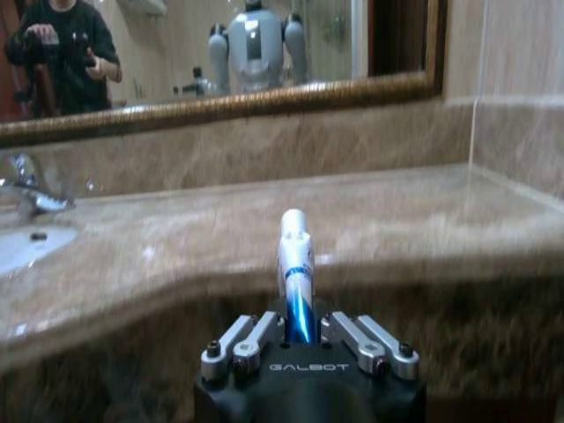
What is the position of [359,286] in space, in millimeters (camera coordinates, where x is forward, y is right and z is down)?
(415, 107, 75)

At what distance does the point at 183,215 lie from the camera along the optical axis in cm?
61.0

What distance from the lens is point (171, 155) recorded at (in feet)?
2.557

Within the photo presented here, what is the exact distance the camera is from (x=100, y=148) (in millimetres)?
790

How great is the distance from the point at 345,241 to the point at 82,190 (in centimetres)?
78.0

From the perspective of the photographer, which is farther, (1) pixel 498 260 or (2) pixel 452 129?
(2) pixel 452 129

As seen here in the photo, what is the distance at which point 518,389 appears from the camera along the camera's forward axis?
458mm

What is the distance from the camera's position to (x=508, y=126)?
59.7cm

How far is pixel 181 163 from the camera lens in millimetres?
781

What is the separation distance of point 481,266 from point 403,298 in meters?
0.111

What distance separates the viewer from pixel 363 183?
69.1cm

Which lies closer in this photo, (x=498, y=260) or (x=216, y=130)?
(x=498, y=260)

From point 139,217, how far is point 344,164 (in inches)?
19.80

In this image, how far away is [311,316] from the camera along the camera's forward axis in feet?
0.642

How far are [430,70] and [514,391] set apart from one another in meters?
0.527

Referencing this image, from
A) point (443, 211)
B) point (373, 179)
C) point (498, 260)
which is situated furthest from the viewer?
point (373, 179)

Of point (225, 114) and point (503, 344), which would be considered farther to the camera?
point (225, 114)

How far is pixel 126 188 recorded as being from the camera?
0.809 m

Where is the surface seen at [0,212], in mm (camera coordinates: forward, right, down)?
(774, -771, -11)

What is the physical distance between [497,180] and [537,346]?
0.940 ft

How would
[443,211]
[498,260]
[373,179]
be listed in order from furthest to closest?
[373,179] → [443,211] → [498,260]

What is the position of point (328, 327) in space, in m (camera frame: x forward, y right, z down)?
(0.174, 0.026, 0.050)

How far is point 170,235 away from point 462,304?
49.0 centimetres
